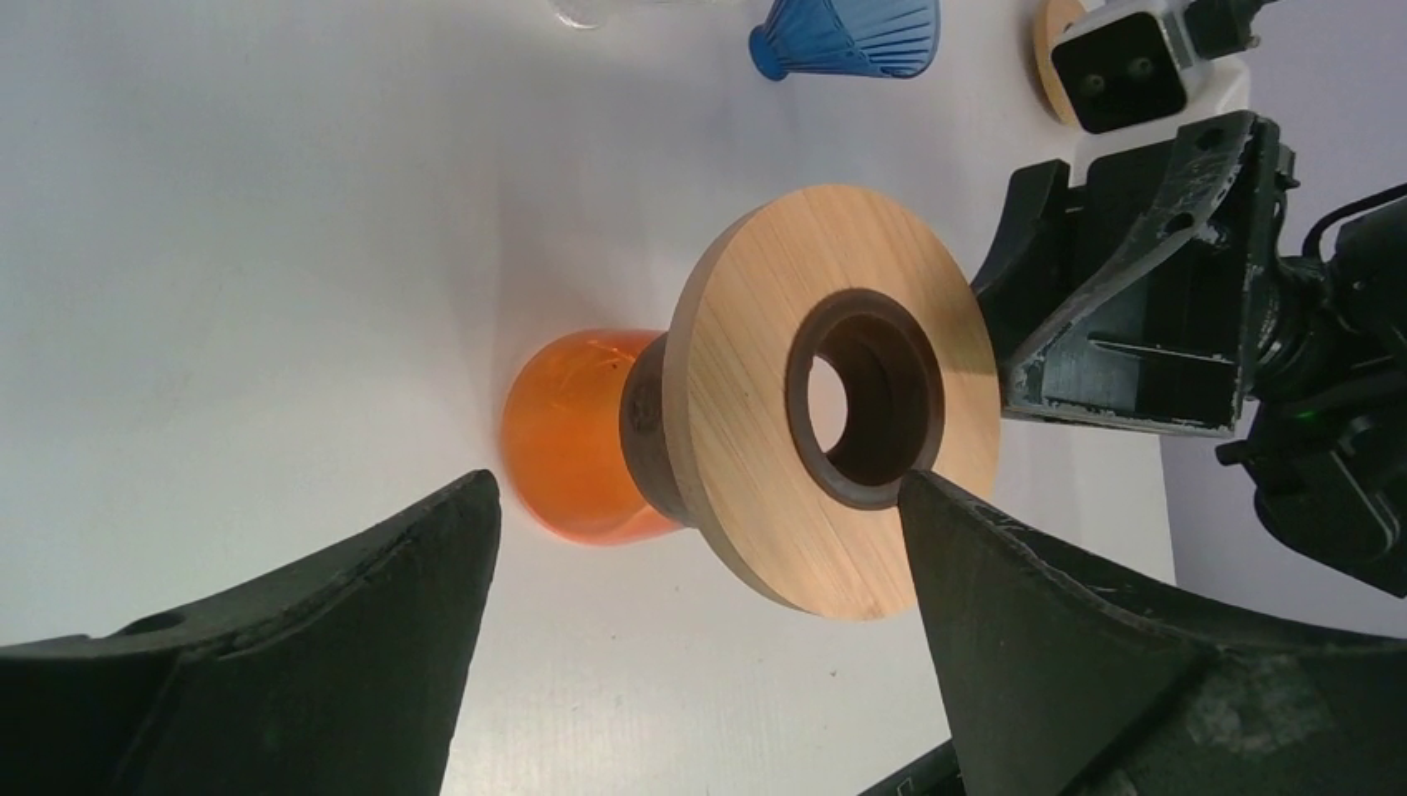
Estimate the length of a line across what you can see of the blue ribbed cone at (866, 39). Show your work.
Physical size ≈ 9.8 cm
Edge pixels: (750, 39), (938, 39)
Apparent size = 938 − 750 = 188 px
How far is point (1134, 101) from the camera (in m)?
0.26
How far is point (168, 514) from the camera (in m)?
0.21
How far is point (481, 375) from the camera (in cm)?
27.6
